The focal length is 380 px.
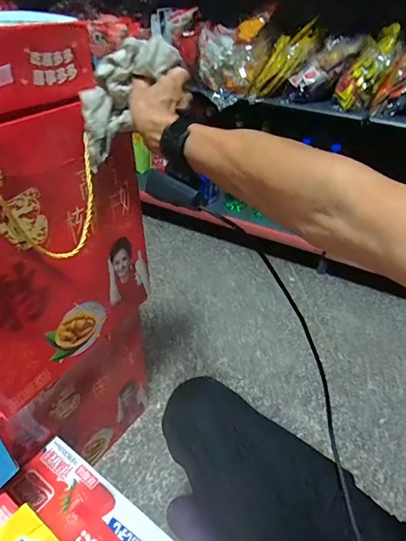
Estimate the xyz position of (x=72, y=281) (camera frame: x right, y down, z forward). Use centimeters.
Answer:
(-19.3, 1.6, 56.4)

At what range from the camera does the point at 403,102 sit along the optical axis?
108.9cm

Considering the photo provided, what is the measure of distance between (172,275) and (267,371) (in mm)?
533

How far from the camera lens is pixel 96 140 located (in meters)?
0.487

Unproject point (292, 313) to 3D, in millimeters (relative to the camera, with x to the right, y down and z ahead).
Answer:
(298, 141, 1271)

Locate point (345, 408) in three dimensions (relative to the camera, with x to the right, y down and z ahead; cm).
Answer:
(37.7, 36.7, 101.5)

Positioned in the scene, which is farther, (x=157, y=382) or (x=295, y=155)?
(x=157, y=382)

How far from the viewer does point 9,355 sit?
1.667 ft

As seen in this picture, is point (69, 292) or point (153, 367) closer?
point (69, 292)

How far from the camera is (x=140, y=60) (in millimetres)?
489

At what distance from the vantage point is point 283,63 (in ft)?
3.893

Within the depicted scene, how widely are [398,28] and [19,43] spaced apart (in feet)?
3.494

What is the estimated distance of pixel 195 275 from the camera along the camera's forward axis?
1.439 meters

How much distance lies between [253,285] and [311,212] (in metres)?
1.085

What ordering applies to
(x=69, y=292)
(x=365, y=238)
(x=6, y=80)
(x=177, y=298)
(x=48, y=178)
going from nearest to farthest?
(x=365, y=238) → (x=6, y=80) → (x=48, y=178) → (x=69, y=292) → (x=177, y=298)

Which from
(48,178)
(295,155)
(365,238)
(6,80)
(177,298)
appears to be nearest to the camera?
(365,238)

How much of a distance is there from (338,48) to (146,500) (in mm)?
1272

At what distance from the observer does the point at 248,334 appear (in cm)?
121.9

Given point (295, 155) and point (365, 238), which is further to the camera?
point (295, 155)

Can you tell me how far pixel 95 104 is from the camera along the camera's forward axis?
0.477 m

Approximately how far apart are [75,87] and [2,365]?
1.240 ft

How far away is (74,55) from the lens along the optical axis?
479 mm

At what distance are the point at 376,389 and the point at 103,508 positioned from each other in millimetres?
790
